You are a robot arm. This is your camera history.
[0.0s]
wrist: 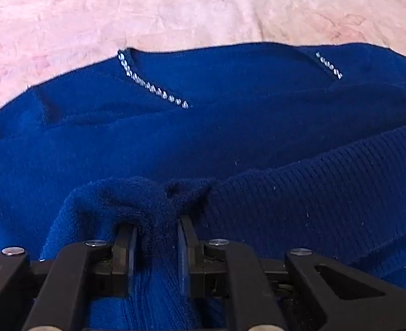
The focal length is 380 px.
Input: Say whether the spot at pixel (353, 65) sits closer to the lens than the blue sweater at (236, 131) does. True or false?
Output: false
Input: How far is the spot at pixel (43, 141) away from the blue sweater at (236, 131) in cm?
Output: about 14.6 cm
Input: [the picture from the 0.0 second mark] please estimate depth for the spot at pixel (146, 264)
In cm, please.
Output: about 13.5 cm
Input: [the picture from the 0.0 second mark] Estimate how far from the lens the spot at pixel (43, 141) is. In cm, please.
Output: about 26.5 cm
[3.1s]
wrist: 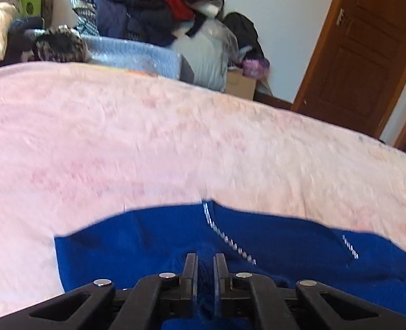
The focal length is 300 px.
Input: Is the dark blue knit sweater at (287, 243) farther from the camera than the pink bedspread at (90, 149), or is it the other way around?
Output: the pink bedspread
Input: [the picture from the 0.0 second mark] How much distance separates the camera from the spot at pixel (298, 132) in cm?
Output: about 29.0 cm
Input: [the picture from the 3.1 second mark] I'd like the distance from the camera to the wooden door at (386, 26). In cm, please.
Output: about 194.2 cm
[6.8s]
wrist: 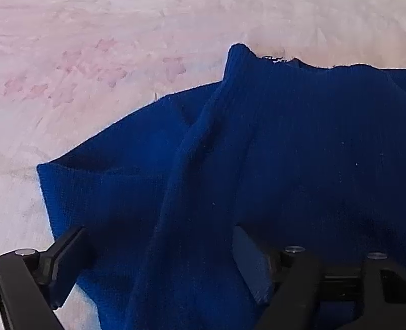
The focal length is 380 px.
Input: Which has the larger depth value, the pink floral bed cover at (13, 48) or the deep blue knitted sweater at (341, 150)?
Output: the pink floral bed cover
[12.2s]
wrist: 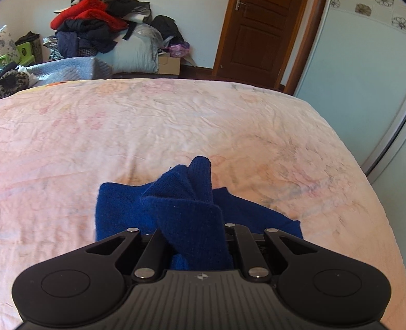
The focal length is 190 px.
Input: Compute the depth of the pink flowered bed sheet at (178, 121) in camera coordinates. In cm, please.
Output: about 39.1 cm
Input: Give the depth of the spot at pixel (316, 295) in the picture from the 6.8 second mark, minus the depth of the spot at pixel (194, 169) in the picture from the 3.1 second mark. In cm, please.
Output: -33.4 cm
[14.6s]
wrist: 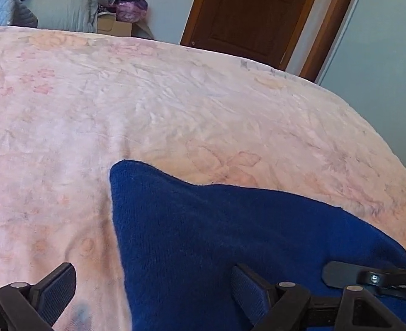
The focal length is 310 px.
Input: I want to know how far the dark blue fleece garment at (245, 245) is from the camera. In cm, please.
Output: about 17.2 cm
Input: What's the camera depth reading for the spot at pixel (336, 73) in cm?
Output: about 124.7 cm
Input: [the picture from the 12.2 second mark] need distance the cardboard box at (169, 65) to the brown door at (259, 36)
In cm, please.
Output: about 113.1 cm
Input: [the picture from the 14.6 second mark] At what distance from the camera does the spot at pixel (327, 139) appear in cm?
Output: about 46.8 cm
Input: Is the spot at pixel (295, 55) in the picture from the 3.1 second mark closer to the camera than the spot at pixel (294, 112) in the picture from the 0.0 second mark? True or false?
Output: false
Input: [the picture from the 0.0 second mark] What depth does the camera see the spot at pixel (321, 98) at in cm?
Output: about 31.0 cm
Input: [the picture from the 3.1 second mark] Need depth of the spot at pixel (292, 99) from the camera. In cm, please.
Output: about 247.4 cm
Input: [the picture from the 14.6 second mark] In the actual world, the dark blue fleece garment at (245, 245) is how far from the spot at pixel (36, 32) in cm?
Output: about 50.5 cm
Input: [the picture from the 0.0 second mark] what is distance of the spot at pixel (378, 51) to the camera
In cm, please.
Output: about 36.7 cm
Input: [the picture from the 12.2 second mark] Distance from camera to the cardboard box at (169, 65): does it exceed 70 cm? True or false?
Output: true
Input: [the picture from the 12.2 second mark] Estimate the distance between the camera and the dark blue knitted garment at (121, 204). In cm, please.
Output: about 20.1 cm
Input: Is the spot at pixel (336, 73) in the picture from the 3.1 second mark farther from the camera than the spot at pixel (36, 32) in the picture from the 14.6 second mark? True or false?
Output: true
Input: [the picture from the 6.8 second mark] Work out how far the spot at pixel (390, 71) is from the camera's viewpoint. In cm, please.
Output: about 26.1 cm
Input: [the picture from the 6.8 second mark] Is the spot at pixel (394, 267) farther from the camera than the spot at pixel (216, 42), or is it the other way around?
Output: the spot at pixel (216, 42)
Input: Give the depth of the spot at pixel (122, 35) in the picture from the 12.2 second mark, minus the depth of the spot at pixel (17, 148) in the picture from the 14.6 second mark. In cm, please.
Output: 110.0 cm
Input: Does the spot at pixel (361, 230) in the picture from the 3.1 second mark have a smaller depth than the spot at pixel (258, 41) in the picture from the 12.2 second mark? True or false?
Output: true
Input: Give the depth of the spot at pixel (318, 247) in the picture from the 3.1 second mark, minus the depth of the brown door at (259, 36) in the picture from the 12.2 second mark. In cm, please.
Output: -150.9 cm
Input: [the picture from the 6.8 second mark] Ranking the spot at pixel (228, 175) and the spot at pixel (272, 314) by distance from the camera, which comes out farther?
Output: the spot at pixel (228, 175)
